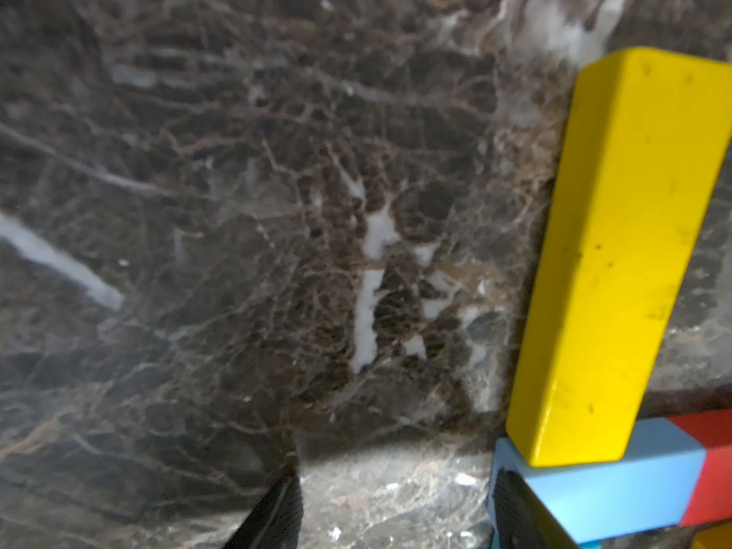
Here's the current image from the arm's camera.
How long is a straight line from the fingertips to the light blue block at <629, 496>? Roughly is fine. Say it as you would aloud.

sixty-eight millimetres

Along the approach direction, how far is the yellow block at <655, 102> past the fingertips? Roughly is fine. Say it as you would aloud.

eleven millimetres

the move, not forward, that aims the claw at the yellow block at <655, 102>? Roughly is fine. Say it as you would aloud.

right by fifty millimetres / up by eighty-nine millimetres

